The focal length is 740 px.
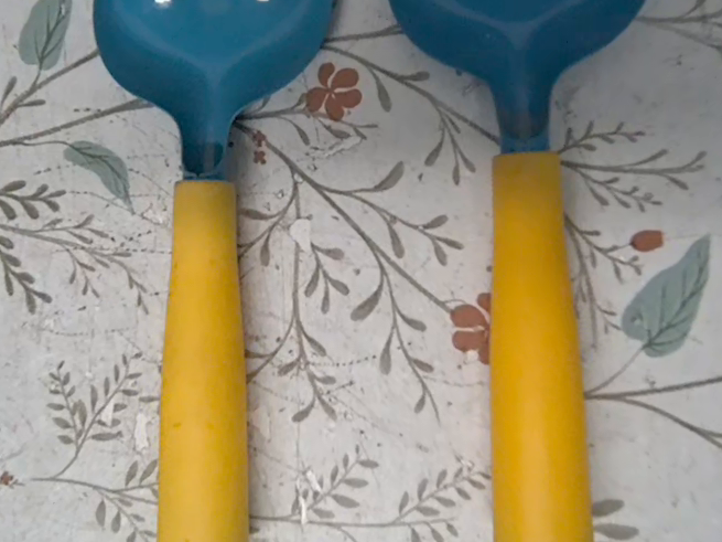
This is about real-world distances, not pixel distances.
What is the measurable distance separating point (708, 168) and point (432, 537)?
12.5 centimetres

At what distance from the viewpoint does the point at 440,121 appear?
0.705ft

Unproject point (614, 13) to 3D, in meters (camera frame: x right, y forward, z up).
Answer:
(0.067, 0.193, 0.064)

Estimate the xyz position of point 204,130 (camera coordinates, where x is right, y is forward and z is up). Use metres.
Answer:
(-0.045, 0.210, 0.038)

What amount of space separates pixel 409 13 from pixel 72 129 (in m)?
0.11

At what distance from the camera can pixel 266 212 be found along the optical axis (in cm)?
22.3

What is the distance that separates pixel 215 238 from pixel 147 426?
0.204 feet

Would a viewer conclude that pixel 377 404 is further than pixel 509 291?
Yes

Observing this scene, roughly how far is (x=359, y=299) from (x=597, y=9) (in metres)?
0.10

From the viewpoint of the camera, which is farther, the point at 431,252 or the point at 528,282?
the point at 431,252

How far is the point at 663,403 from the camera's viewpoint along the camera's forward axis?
0.21 meters

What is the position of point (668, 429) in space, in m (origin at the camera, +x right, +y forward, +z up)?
(0.085, 0.212, -0.040)

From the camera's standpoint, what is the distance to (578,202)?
21.1 centimetres

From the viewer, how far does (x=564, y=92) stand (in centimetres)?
21.0

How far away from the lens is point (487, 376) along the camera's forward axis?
0.22 metres

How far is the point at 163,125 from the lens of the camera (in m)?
0.22

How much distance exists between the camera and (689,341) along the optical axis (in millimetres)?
210

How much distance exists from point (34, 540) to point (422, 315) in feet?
0.45

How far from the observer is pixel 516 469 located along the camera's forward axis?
0.649 feet

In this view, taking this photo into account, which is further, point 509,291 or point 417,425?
point 417,425

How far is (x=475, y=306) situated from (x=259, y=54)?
92 mm
